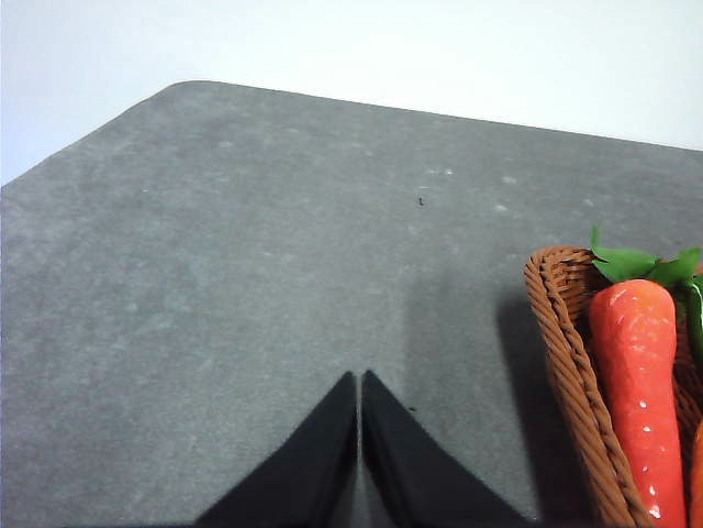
[request] Of the two, the spot at pixel (55, 287) and the spot at pixel (509, 438), which one is farther back?
[reply] the spot at pixel (55, 287)
[request] If you measured from the camera, would the spot at pixel (449, 490) or the spot at pixel (668, 105) be closer?
[reply] the spot at pixel (449, 490)
[request] I'm trying to tell which is farther from the camera, the spot at pixel (113, 218) or the spot at pixel (194, 325).
[reply] the spot at pixel (113, 218)
[request] How far off is the spot at pixel (236, 212) from whoever took this picture? In cm, please. Roughly is fine. Spell it out.
[reply] forty-two centimetres
[request] Determine the distance from the spot at pixel (194, 325) to the spot at pixel (113, 218). In cm, please. Roughly is fine. Spell it out.
[reply] fifteen centimetres
